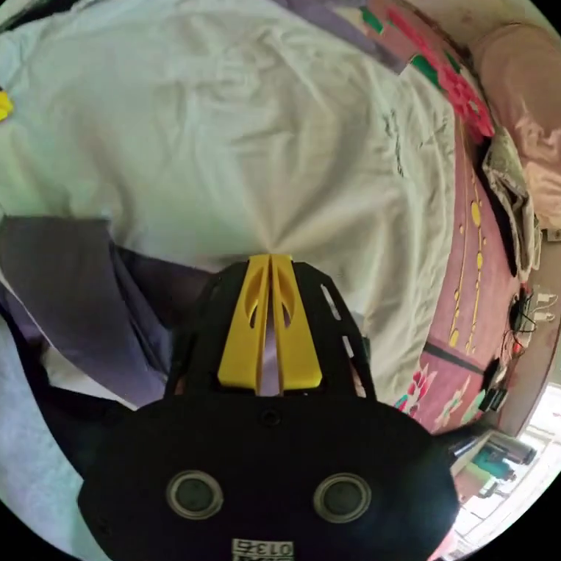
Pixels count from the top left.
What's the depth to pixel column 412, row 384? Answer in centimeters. 32.5
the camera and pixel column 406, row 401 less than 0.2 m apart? No
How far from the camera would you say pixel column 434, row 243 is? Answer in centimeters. 27.8
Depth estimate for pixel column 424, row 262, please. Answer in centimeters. 27.1
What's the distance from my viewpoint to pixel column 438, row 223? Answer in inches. 11.0
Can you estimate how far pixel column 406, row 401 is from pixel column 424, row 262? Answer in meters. 0.277
